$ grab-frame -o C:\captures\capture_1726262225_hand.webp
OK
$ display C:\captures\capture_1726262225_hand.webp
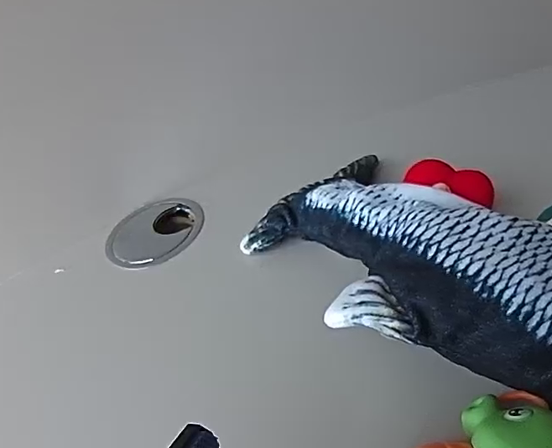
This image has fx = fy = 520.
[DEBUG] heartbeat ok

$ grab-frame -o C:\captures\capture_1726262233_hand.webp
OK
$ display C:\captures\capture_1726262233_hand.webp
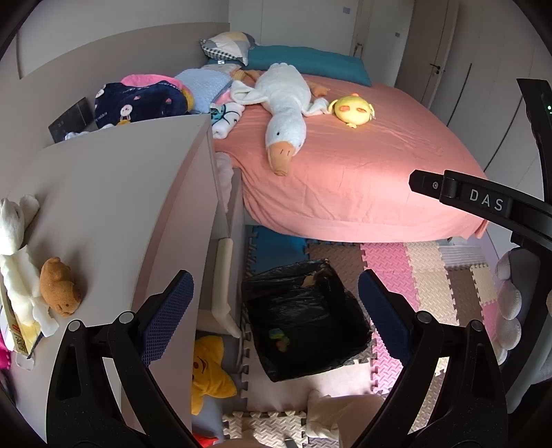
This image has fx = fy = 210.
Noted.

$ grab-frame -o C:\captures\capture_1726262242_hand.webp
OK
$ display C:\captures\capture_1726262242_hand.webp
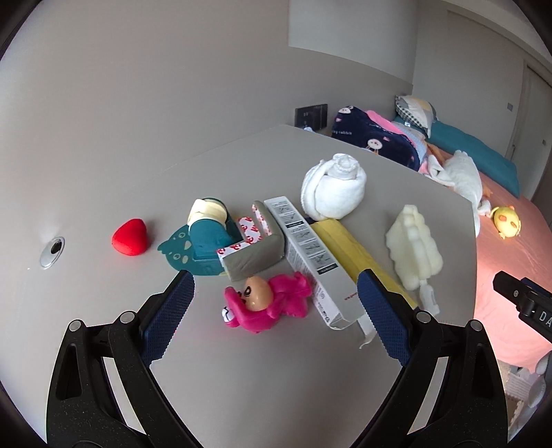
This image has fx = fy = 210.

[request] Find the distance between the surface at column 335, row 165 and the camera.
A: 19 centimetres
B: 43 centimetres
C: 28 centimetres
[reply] A
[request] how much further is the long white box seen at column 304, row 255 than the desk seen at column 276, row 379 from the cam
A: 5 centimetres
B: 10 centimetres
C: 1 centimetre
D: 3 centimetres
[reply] A
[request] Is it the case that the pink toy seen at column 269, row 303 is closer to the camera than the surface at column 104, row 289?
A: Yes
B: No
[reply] A
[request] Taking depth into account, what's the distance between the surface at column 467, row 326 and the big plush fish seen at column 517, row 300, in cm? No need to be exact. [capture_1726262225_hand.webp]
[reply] 2 centimetres.
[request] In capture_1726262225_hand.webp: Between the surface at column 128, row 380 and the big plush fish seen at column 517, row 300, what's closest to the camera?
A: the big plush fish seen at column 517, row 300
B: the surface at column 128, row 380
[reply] A
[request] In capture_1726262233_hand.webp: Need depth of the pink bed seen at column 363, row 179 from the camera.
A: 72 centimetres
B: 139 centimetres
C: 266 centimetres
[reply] A
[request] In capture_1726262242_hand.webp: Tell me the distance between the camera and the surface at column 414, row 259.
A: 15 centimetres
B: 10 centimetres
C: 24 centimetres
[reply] A
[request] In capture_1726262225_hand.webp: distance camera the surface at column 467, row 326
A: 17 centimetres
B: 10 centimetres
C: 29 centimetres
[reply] A
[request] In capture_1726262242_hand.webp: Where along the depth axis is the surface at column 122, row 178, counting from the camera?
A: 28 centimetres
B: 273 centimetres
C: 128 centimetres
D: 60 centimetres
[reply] A
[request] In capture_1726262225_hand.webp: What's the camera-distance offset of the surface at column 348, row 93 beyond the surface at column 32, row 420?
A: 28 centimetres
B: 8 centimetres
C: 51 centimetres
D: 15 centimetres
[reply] D
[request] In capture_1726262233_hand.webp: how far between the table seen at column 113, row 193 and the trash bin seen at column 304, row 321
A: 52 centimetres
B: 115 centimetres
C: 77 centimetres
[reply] C
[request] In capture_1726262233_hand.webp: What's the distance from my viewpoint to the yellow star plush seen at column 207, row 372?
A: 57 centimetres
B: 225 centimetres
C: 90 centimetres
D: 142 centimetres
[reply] A
